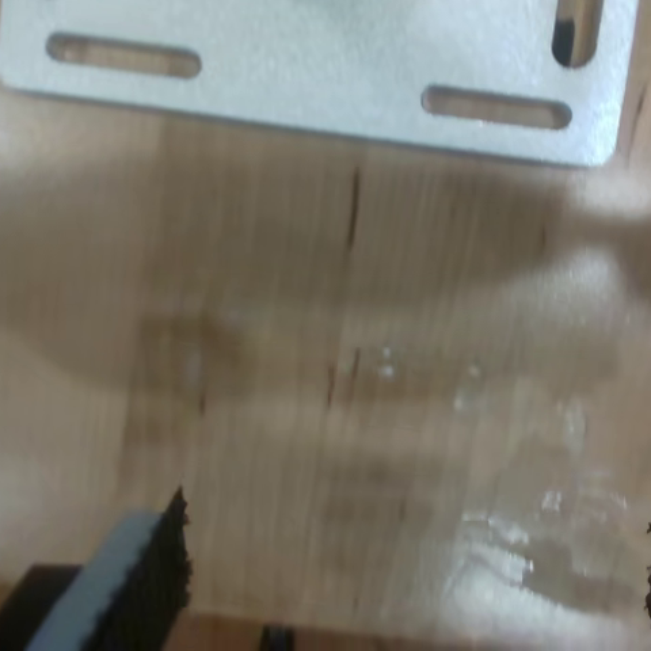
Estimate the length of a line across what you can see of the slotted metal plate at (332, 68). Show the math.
Physical size ~ 12.0 cm
Opposite edges: (3, 83), (625, 83)
Size in the image = 625 - 3 = 622 px
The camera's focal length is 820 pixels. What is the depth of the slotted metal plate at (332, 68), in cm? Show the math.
Depth = focal length * physical size / size in the image = 820 * 12.0 / 622 = 15.8 cm
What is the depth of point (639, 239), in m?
0.176
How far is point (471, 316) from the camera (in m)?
0.176
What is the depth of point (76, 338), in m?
0.171
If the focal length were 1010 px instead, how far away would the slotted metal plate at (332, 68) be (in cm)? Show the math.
Depth = focal length * physical size / size in the image = 1010 * 12.0 / 622 = 19.5 cm
